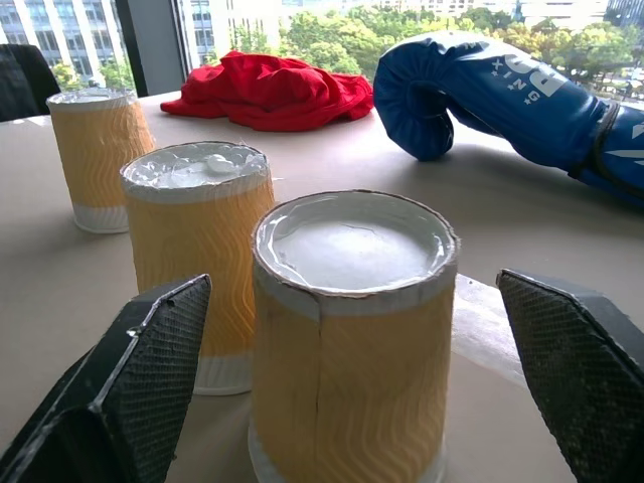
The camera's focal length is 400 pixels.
Determine whether the point at column 86, row 218 or the point at column 167, row 401 is closer to the camera.
1. the point at column 86, row 218
2. the point at column 167, row 401
2
Determine whether the point at column 363, row 397 or the point at column 230, row 269 is closer to the camera.
1. the point at column 230, row 269
2. the point at column 363, row 397
2
Determine whether the point at column 228, row 116 or the point at column 126, row 451 is closer to the camera.
1. the point at column 228, row 116
2. the point at column 126, row 451
2
